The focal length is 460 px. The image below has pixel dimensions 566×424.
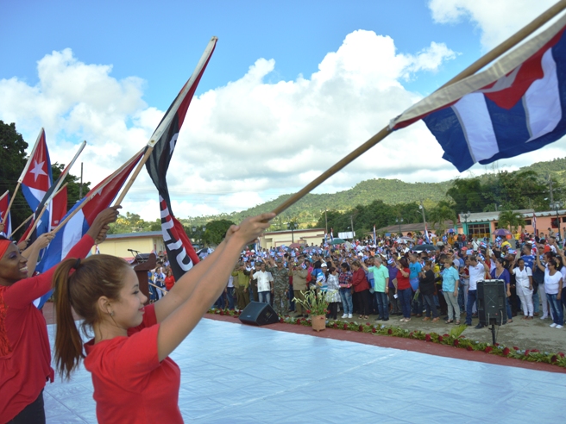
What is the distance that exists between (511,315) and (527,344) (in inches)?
93.5

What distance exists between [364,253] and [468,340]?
40.1 feet

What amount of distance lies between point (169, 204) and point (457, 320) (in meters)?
9.30

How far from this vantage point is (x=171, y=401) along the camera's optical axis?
153 cm

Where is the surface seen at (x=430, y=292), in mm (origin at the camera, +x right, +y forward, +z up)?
(3679, 11329, -2018)

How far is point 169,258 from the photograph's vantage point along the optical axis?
11.0 feet

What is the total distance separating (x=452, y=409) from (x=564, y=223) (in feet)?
159

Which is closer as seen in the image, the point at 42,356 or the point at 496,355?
the point at 42,356

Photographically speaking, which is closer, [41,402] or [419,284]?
[41,402]

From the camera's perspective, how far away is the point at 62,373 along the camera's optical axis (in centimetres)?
172

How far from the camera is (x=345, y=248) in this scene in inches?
1023

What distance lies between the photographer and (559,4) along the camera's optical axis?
1580mm

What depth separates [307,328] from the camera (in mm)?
11030

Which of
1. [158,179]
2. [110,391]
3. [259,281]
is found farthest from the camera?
[259,281]

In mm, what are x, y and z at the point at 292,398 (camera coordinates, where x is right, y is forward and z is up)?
(110, 5503, -2257)

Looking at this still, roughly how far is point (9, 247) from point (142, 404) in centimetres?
180

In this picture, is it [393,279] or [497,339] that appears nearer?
[497,339]

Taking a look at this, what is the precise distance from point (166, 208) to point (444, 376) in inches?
189

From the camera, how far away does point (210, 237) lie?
188 ft

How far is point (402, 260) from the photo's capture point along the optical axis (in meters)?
12.1

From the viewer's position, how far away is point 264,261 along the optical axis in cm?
1579

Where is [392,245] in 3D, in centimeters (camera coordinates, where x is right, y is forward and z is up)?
(622, 2583, -189)

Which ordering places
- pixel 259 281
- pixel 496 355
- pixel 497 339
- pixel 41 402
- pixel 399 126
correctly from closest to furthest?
pixel 399 126
pixel 41 402
pixel 496 355
pixel 497 339
pixel 259 281
